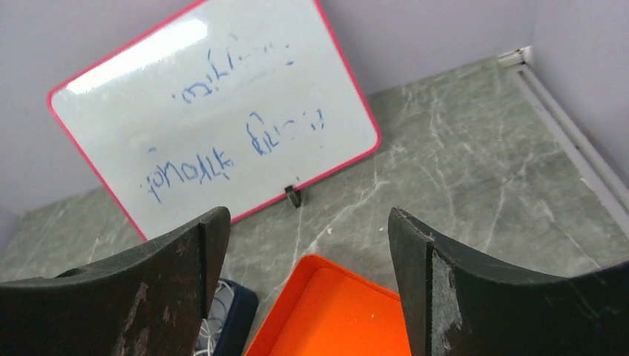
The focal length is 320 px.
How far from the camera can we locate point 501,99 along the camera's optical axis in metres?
0.507

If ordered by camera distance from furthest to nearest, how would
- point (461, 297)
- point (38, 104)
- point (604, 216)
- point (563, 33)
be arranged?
1. point (38, 104)
2. point (563, 33)
3. point (604, 216)
4. point (461, 297)

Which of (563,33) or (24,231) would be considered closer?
(563,33)

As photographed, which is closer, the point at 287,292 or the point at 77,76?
the point at 287,292

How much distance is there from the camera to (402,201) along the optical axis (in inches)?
18.45

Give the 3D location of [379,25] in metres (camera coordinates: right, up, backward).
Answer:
(0.093, 0.238, -0.505)

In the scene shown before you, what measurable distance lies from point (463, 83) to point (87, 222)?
2.625 ft

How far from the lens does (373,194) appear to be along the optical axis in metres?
0.491

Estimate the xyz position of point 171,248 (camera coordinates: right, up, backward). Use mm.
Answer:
(-44, -21, -95)

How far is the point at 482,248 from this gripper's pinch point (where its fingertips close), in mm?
331

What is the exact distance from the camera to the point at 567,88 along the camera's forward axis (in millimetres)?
483

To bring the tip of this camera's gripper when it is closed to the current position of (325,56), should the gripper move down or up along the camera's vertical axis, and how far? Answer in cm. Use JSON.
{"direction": "up", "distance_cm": 18.7}

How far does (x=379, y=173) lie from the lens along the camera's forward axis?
0.507 meters

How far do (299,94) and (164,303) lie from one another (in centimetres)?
40.8

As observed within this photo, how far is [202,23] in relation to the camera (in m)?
0.439

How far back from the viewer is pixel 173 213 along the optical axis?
1.685ft

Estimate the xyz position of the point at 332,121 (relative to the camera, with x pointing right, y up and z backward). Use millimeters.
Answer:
(18, 81, -476)

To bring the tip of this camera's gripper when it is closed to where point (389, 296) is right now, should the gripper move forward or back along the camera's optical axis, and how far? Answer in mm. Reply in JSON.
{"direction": "forward", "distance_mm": 240}

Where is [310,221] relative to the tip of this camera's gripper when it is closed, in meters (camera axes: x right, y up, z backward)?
(-0.010, -0.051, -0.353)

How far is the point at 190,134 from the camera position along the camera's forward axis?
0.481 metres

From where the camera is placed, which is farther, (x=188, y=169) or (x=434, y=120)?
(x=434, y=120)

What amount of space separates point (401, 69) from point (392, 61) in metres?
0.026

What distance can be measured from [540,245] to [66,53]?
0.720 m

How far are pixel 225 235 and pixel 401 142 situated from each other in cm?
42.9

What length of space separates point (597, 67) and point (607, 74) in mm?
20

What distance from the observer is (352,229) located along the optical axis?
47.1cm

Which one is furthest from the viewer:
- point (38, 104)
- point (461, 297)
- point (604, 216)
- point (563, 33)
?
point (38, 104)
